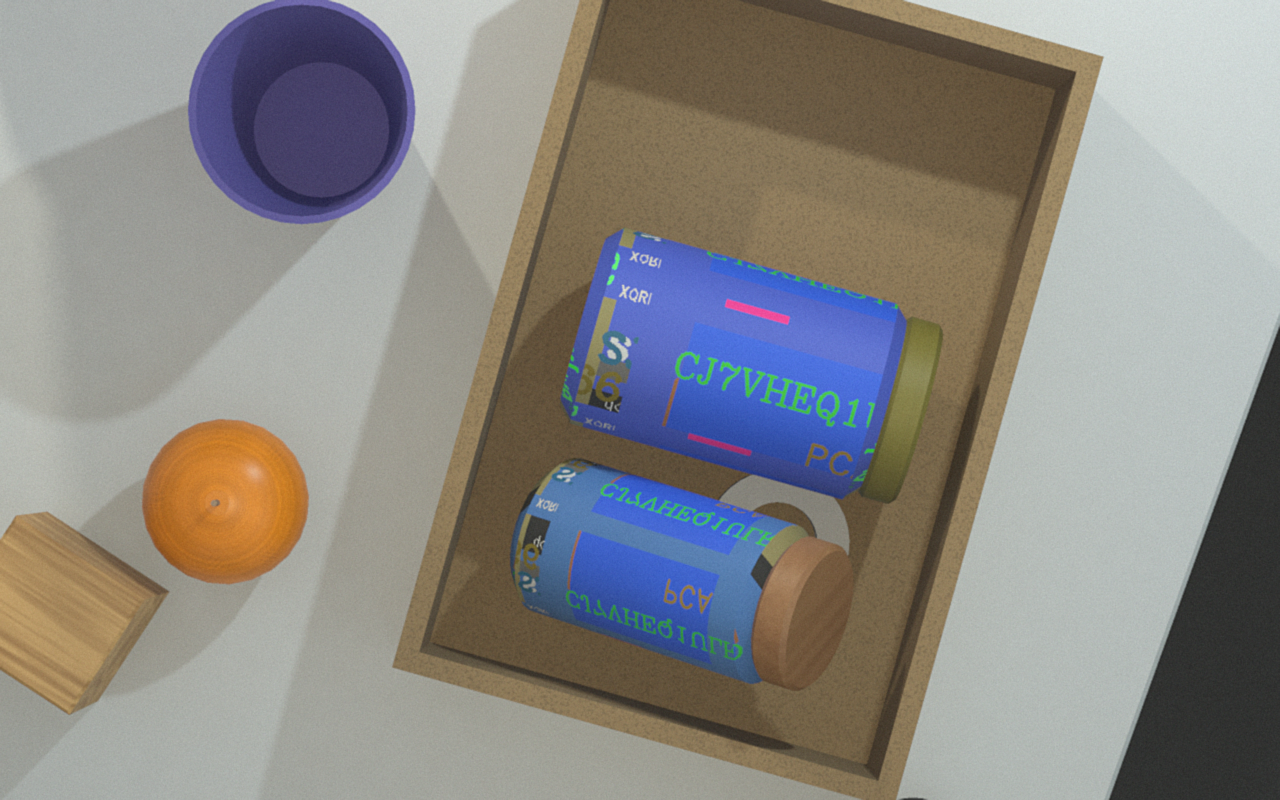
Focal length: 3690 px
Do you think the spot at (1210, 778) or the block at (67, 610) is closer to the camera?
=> block at (67, 610)
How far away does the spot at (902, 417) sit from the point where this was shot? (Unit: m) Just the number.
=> 1.41
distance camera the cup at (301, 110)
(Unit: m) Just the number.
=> 1.49
